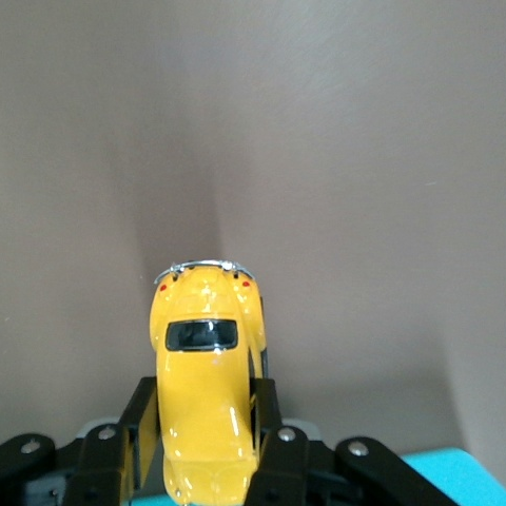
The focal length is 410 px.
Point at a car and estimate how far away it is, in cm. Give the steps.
Pixel: (207, 322)
Endpoints: (157, 388), (249, 379)
Span in the image = sqrt((249 - 157)**2 + (388 - 379)**2) = 92 px
Physical span ~ 3.4 cm
Distance = focal length * physical span / span in the image = 410 * 3.4 / 92 = 15.2 cm
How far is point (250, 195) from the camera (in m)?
0.246
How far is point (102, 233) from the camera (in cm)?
25.3
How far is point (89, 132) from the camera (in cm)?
24.4
